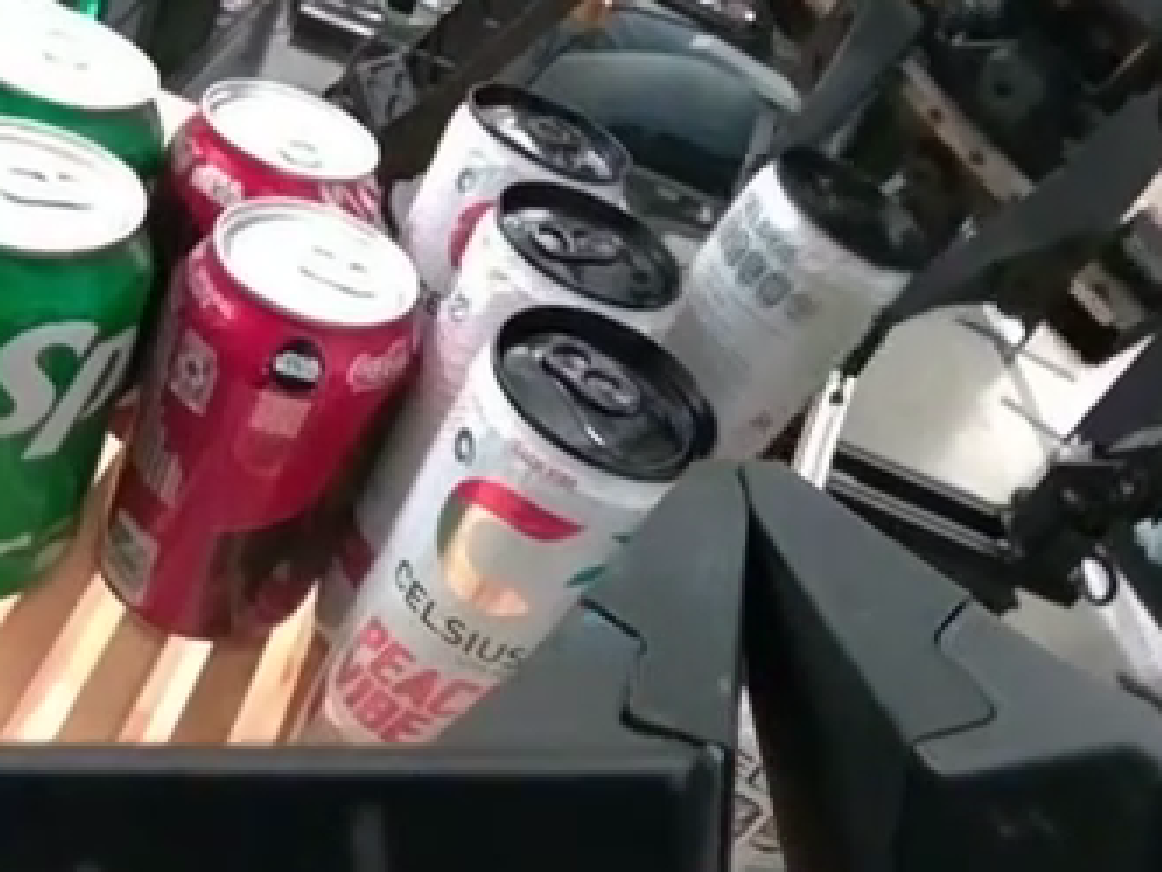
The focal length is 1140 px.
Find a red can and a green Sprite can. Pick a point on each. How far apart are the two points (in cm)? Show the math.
Red can: at (288, 341), depth: about 27.9 cm
Green Sprite can: at (40, 64), depth: about 31.1 cm
Offset across the image: about 11.0 cm
Depth offset = 31.1 - 27.9 = 3.2 cm
Distance = sqrt(offset across the image^2 + depth offset^2) = sqrt(11.0^2 + 3.2^2) = 11.5 cm
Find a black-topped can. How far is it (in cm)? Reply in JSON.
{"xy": [575, 432], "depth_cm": 23.3}
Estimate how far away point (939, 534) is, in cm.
86.7
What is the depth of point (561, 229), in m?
0.30
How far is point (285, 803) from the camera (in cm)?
3.5
